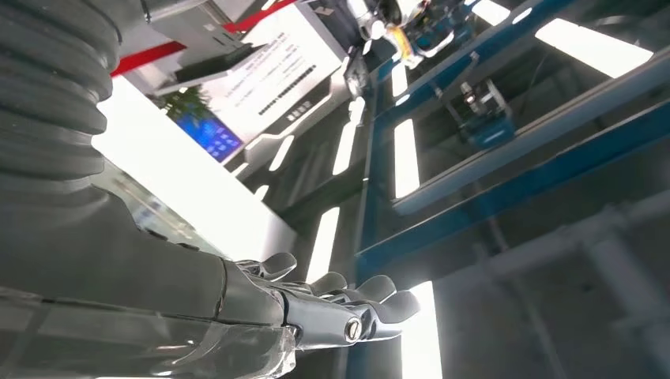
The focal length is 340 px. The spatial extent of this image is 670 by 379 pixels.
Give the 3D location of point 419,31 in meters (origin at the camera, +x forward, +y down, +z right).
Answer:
(2.105, -1.009, 0.534)

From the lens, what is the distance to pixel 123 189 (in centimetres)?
298.6

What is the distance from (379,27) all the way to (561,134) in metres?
1.451

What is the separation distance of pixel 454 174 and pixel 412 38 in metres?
1.039

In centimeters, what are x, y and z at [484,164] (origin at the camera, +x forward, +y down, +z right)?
(249.1, -21.6, 110.6)

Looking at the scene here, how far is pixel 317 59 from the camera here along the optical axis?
7.716 m

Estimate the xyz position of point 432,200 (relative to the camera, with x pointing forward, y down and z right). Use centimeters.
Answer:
(274.8, 5.0, 79.5)

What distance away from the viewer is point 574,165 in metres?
1.995

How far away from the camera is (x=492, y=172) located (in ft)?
8.330

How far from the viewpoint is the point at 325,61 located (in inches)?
304.18

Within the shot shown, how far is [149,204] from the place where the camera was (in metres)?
3.103

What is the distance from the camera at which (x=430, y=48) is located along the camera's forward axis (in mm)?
2085

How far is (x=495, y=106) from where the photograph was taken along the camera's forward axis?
7.091 feet

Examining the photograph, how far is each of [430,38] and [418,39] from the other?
7.8 cm

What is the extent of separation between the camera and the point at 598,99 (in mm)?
2171

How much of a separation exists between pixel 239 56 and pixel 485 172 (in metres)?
1.975

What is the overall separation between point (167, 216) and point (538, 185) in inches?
120.05
